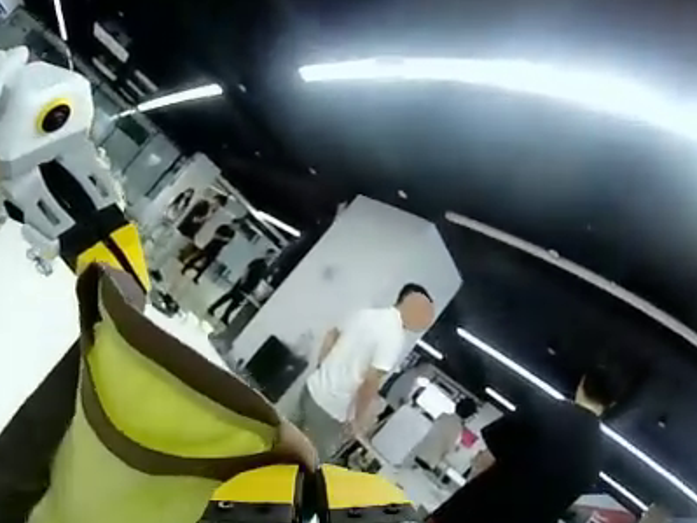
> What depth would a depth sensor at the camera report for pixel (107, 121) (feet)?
16.8
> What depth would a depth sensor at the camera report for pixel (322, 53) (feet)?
8.2
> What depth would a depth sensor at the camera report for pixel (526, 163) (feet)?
6.9
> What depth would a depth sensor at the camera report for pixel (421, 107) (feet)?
7.6
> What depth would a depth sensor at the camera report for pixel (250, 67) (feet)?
10.4
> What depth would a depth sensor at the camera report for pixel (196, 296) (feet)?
15.9
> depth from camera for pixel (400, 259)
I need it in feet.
10.4
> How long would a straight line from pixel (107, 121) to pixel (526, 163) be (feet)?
20.7
